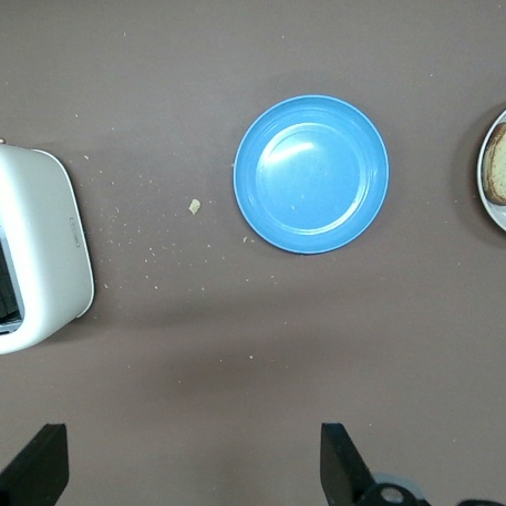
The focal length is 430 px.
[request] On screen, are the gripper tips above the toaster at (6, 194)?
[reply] No.
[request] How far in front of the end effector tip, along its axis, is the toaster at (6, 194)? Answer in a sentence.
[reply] Only counting the approach direction, the toaster is forward of the fingertip plane by 26.9 centimeters.
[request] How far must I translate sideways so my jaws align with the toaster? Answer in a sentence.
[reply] Measured left/right from the fingertips, the toaster sits 20.5 centimeters to the left.
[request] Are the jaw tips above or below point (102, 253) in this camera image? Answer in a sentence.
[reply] The jaw tips appear below point (102, 253) in the camera image.
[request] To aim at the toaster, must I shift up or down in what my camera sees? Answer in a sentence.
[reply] For the jaws to point directly at the toaster, the camera frame direction is up.
